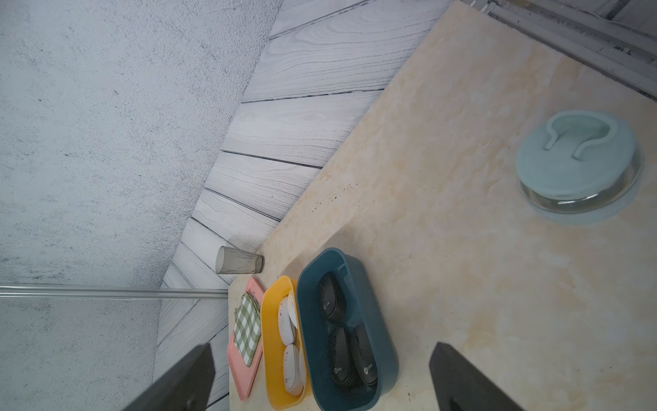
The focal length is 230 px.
lateral delta fingertips to the black mouse at (359,340)

5.8 centimetres right.

lateral delta fingertips to the blue storage box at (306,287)

4.1 centimetres left.

What is the forward (approach-axis) distance from the jaw tips to the black mouse at (359,340)?

About 20.0 centimetres.

